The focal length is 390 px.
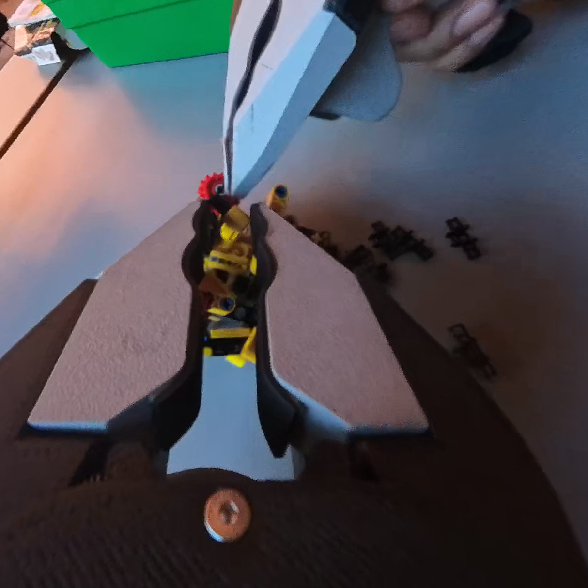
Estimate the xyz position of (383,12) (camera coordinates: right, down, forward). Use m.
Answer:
(0.030, -0.096, 0.127)

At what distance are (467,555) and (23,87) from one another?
57.1 cm

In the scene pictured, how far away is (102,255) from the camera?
0.808 feet

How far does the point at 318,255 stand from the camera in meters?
0.10

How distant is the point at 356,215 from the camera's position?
0.663 ft

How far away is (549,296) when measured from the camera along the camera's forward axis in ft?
0.54

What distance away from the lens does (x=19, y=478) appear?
0.181 ft

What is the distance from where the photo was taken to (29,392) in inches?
2.56

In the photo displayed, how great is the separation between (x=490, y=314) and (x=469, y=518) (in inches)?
4.74

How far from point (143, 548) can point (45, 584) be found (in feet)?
0.04

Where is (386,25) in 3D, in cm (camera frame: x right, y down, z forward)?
(3.1, -9.4, 13.1)

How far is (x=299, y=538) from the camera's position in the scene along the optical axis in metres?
0.05

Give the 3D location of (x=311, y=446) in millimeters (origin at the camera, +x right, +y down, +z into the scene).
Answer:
(2, 26, 75)

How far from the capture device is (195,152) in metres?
0.26

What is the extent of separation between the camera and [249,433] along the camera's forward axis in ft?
0.58
